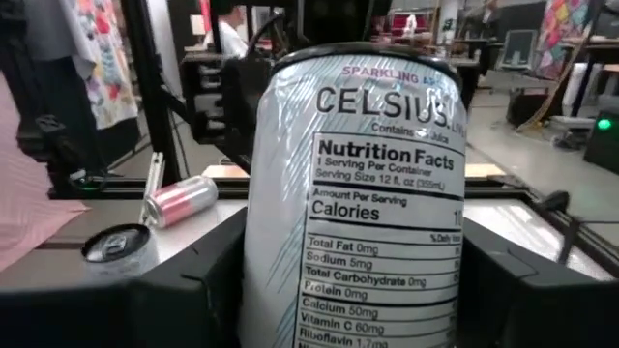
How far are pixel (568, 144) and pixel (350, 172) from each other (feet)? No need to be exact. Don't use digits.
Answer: Thirteen feet.
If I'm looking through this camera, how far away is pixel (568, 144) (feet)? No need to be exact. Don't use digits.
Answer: Ten feet.
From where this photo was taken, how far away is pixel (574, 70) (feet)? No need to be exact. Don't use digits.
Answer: Ten feet.
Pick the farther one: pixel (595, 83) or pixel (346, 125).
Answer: Pixel (595, 83).
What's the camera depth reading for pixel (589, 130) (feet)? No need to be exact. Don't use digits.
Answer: Ten feet.
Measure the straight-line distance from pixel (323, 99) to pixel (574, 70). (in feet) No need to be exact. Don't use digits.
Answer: Thirteen feet.
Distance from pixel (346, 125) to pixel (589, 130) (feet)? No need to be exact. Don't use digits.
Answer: Thirteen feet.
